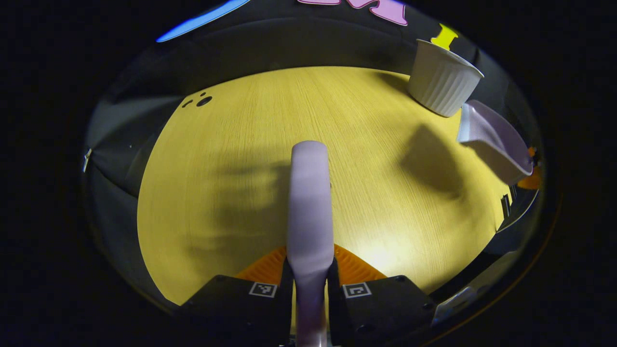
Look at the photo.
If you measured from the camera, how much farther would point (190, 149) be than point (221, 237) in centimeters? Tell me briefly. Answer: Roughly 6.1 cm farther from the camera.
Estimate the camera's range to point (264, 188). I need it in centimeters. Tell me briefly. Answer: About 20.6 cm from the camera.
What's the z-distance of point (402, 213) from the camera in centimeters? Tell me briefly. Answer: Looks like 18.5 cm.
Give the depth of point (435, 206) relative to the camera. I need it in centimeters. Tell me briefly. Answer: It's roughly 18.5 cm from the lens.
